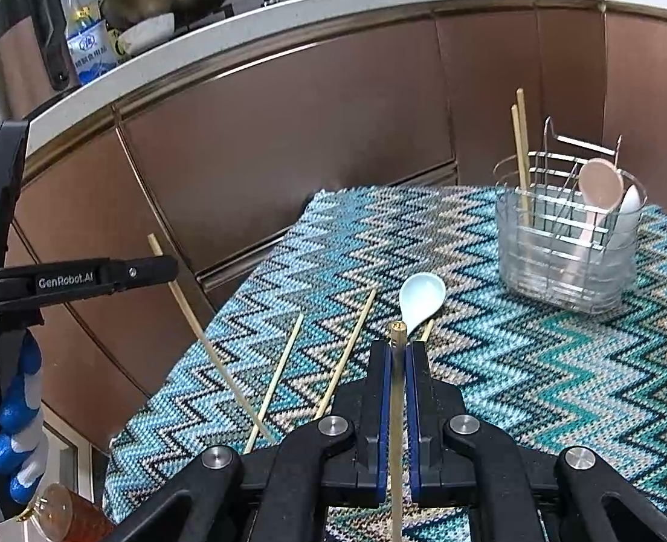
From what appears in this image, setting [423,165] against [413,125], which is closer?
[413,125]

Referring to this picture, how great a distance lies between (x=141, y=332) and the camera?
0.659m

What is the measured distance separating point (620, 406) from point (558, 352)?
82mm

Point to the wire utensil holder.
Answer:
[567,238]

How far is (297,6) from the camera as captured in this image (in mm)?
461

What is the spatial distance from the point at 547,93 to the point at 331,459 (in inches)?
37.16

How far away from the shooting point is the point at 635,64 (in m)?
0.631

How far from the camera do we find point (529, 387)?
0.920 feet

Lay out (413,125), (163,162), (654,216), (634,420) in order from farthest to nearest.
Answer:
(413,125)
(163,162)
(654,216)
(634,420)

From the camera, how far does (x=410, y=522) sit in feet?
0.747

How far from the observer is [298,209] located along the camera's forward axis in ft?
2.174

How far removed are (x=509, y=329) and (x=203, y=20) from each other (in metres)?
0.824

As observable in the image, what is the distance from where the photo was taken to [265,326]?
0.443 meters

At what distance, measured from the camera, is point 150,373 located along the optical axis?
0.715 m

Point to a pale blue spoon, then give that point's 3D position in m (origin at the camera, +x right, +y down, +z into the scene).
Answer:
(420, 301), at (0.091, 0.033, 0.381)

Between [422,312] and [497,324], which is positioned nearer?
[497,324]

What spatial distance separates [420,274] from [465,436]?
334 millimetres

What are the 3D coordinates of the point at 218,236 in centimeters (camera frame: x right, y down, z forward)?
(-20.3, -5.8, 62.9)

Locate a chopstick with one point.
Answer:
(398, 449)

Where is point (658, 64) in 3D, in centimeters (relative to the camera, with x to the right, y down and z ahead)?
(80.3, -53.3, 56.2)

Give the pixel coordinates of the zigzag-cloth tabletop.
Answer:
[540,377]
